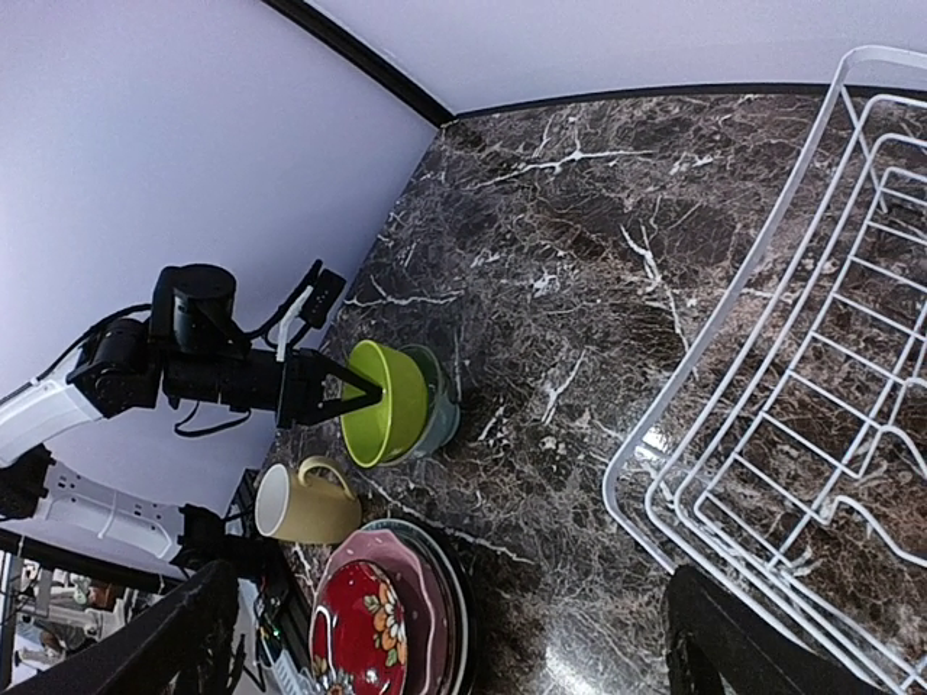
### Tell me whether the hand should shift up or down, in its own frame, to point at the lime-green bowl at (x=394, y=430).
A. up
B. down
B

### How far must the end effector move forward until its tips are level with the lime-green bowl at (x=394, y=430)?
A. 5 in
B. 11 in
B

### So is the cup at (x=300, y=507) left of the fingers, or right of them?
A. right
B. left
B

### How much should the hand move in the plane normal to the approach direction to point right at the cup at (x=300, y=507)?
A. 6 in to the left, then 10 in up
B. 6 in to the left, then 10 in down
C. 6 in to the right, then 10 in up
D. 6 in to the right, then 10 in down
B

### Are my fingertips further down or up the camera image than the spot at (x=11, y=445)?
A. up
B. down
B

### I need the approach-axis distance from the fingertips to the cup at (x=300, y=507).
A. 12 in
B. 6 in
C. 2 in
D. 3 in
A

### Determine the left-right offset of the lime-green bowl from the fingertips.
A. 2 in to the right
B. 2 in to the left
B

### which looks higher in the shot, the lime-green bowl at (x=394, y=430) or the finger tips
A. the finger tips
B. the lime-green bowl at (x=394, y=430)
B

